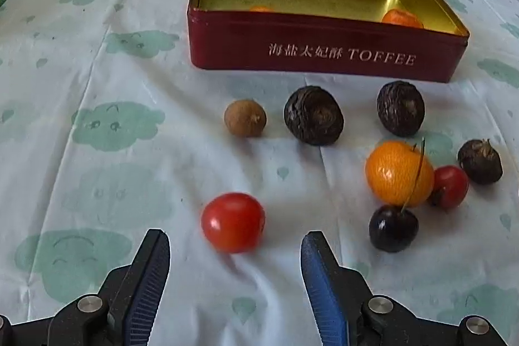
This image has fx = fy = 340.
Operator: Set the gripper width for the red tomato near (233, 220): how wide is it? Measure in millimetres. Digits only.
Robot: 30
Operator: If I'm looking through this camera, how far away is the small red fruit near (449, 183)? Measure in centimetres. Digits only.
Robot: 17.3
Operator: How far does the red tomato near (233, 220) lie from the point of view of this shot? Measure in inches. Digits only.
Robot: 6.2
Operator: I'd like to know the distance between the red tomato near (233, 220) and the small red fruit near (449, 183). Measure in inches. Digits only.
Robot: 5.1
